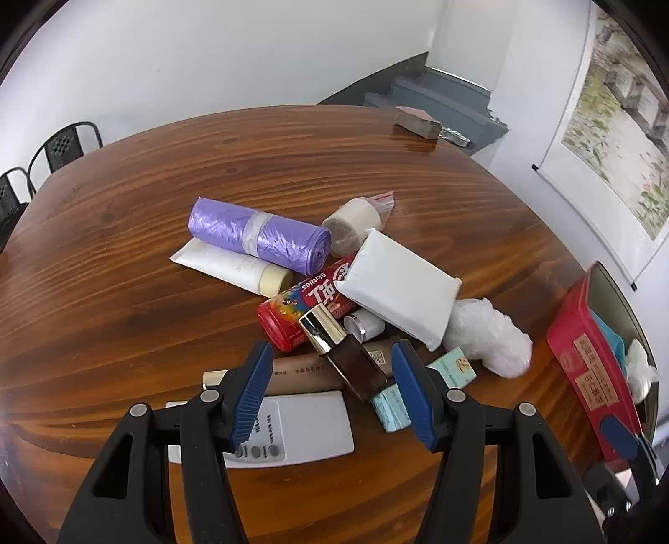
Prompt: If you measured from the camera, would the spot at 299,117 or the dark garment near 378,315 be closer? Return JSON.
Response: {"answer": null}

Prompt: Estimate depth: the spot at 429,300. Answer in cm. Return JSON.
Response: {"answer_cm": 15}

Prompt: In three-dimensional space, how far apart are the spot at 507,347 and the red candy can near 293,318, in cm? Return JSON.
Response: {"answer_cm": 14}

